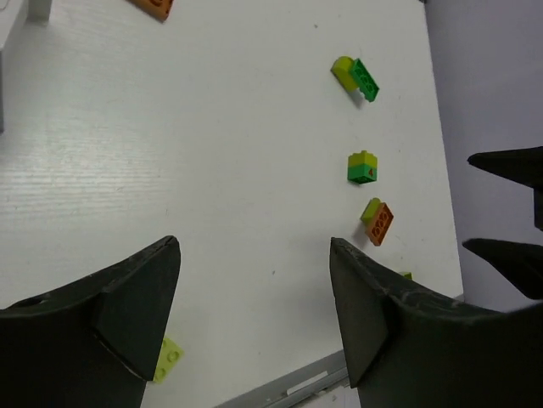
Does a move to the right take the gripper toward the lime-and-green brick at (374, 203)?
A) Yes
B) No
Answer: A)
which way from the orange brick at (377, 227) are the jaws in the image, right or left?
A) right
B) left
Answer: B)
